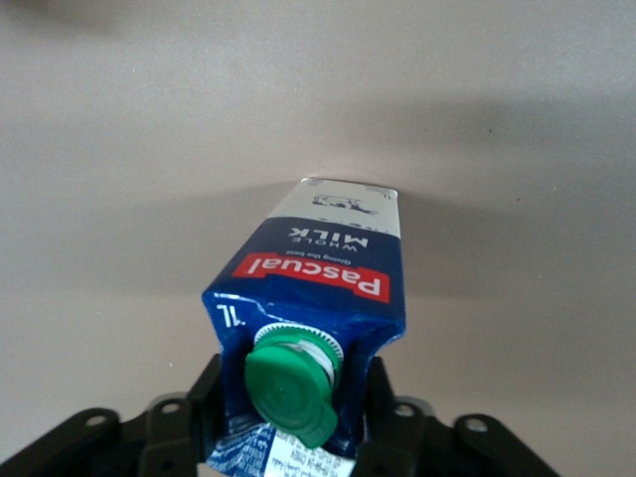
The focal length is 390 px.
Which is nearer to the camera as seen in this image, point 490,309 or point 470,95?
point 470,95

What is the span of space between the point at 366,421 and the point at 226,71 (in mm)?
253

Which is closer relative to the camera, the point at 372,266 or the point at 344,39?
the point at 372,266

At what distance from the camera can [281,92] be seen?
28.2 centimetres

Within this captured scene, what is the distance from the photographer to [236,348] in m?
0.128

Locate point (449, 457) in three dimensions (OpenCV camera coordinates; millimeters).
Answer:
(35, 58, 103)

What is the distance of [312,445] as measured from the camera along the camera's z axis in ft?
0.400

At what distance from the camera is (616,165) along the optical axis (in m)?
0.281

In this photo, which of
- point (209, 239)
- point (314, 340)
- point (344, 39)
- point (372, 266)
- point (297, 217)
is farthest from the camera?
point (209, 239)

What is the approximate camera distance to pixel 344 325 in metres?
0.120

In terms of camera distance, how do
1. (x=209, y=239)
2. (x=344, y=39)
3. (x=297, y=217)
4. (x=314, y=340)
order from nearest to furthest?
(x=314, y=340) → (x=297, y=217) → (x=344, y=39) → (x=209, y=239)

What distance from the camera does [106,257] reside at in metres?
0.342

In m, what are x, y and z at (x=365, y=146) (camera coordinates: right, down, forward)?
(0.033, -0.073, 0.291)

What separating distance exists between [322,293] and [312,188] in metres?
0.146

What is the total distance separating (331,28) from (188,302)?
0.839 feet

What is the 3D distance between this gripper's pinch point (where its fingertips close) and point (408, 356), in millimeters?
215

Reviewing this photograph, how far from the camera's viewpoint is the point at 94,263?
0.345 m

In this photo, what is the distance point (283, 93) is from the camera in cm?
28.2

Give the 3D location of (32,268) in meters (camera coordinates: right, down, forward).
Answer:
(-0.266, 0.024, 0.352)

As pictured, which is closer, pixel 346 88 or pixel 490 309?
pixel 346 88

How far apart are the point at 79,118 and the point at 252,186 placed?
0.478 feet

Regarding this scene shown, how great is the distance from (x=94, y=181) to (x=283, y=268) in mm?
254

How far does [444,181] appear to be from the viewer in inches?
11.63

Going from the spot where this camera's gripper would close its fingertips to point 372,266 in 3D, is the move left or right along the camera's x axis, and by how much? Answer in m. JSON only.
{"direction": "right", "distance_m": 0.031}

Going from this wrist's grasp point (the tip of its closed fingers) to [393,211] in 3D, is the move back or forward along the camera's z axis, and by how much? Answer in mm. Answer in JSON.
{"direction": "forward", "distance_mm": 74}

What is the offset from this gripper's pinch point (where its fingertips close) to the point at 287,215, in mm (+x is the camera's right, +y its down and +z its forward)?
(-7, -77, 36)

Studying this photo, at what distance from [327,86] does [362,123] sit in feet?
0.119
